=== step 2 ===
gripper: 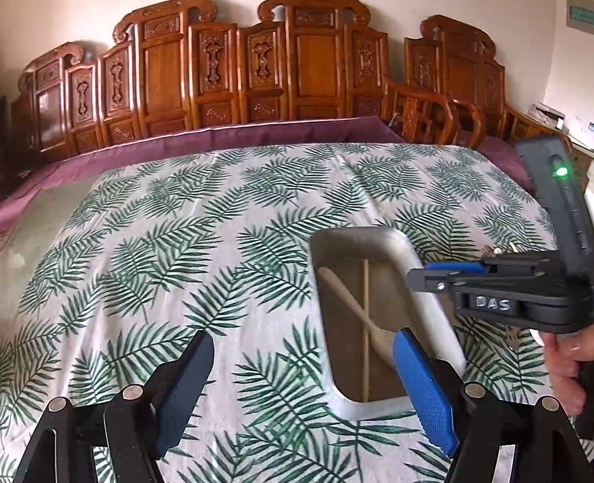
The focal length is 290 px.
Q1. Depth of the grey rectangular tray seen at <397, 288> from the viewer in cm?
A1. 33.6

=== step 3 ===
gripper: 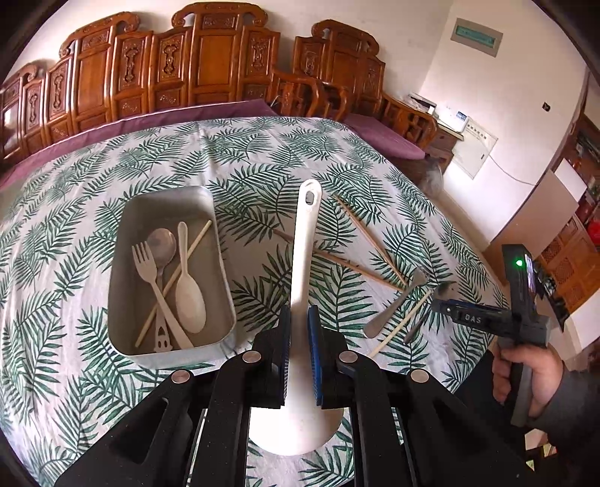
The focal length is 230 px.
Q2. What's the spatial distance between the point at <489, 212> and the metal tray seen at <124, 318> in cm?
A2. 197.8

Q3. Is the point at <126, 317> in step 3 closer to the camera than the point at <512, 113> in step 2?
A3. Yes.

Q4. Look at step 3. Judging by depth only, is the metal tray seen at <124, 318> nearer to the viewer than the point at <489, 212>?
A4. Yes.

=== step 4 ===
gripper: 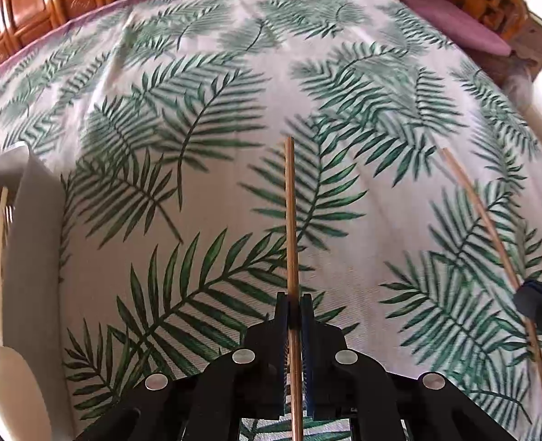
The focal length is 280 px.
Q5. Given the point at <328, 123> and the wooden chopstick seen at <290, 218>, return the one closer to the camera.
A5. wooden chopstick seen at <290, 218>

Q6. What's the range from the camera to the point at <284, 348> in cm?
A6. 8.5

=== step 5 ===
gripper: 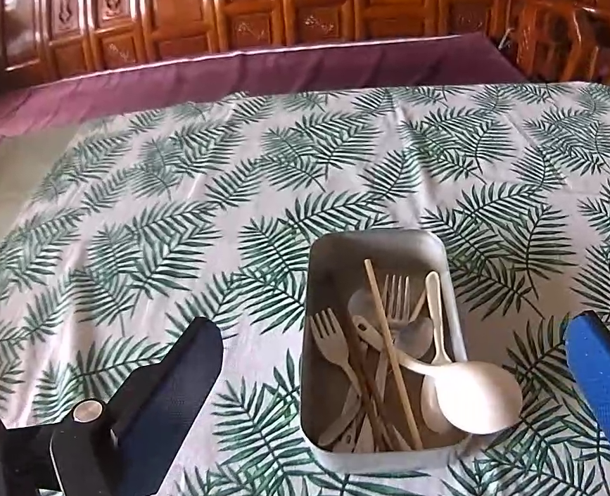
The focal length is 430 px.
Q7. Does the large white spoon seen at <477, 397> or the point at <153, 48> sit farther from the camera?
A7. point at <153, 48>

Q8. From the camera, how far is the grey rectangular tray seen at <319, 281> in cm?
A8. 39.9

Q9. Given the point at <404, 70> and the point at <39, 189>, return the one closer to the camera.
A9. point at <39, 189>

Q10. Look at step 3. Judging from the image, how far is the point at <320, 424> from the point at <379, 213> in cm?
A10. 38.8

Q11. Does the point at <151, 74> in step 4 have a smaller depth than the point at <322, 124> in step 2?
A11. Yes.

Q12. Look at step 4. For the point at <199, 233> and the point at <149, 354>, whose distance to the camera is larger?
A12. point at <199, 233>

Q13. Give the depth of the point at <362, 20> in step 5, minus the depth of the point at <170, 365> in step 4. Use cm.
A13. 107.2

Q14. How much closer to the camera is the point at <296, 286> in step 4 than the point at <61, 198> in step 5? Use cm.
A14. 46.8

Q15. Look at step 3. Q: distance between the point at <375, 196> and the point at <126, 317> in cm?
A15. 47.0

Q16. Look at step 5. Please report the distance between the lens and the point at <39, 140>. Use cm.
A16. 74.8

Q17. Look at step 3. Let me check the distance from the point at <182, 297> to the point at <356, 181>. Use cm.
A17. 40.7

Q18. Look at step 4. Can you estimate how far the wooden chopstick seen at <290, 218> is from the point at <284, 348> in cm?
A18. 7.3

